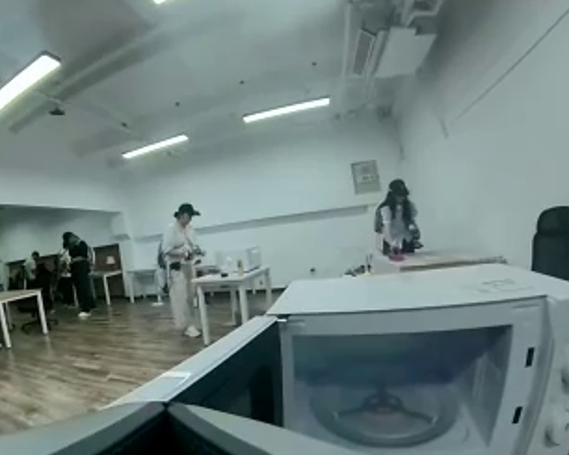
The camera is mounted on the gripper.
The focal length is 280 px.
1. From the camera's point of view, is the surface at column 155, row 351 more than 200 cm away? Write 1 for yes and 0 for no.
1
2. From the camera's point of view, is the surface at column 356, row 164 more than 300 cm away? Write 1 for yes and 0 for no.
1
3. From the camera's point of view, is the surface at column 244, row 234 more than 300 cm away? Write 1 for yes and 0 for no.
1
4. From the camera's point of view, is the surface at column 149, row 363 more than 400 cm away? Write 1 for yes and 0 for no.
0
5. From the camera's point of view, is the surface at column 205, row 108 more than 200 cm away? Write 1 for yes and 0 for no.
1
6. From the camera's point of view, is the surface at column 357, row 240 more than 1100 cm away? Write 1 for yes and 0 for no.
0
